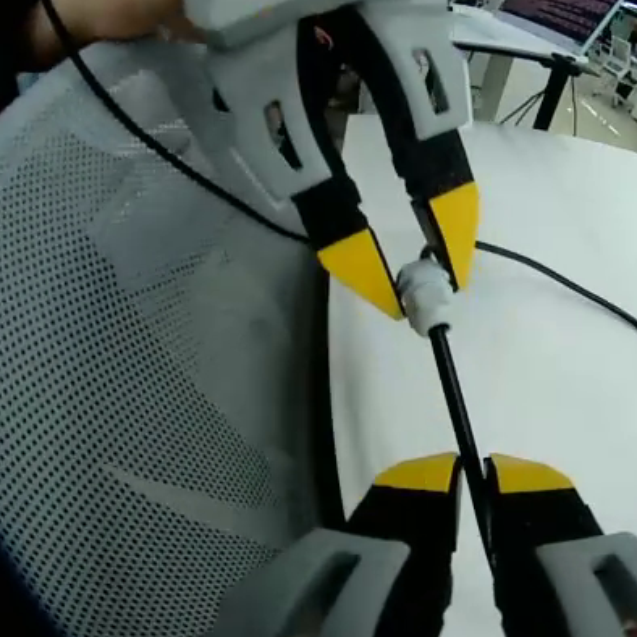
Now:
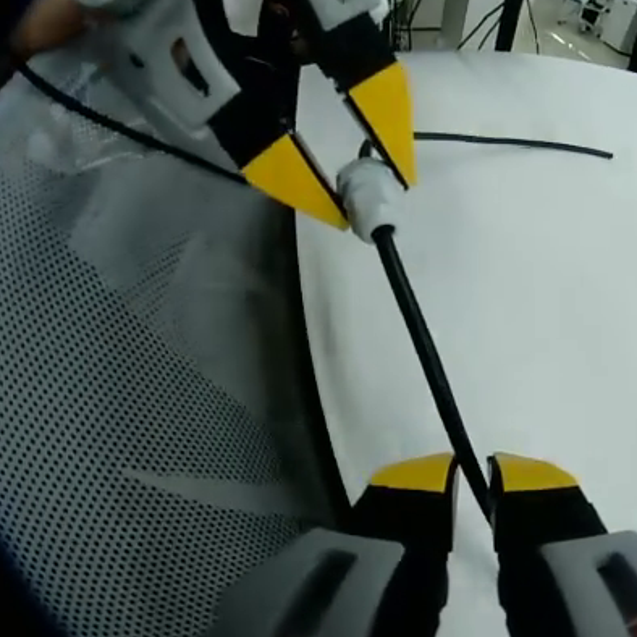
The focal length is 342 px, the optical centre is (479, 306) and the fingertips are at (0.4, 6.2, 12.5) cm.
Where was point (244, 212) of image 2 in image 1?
[267, 239]
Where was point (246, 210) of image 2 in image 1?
[269, 237]
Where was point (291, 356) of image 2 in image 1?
[306, 395]
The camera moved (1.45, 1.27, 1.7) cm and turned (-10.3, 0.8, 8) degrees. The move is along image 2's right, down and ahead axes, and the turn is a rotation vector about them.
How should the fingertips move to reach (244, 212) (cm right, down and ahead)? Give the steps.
Same point in image 1: (267, 239)
Lens distortion: too large to triangulate
Depth ≈ 21.4 cm
Right of the camera ≈ -18.3 cm
Down from the camera ≈ -7.3 cm
From the fingertips = (right, down, depth) − fingertips = (-18.3, -7.3, 21.4) − (0.4, 6.2, 12.5) = (-18.7, -13.5, 8.9) cm
If I closed now, would that point be between the fingertips? no
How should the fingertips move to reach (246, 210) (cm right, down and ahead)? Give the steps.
Same point in image 1: (269, 237)
Lens distortion: too large to triangulate
Depth ≈ 21.4 cm
Right of the camera ≈ -18.1 cm
Down from the camera ≈ -7.4 cm
From the fingertips = (right, down, depth) − fingertips = (-18.1, -7.4, 21.4) − (0.4, 6.2, 12.5) = (-18.5, -13.6, 8.9) cm
If I closed now, would that point be between the fingertips? no
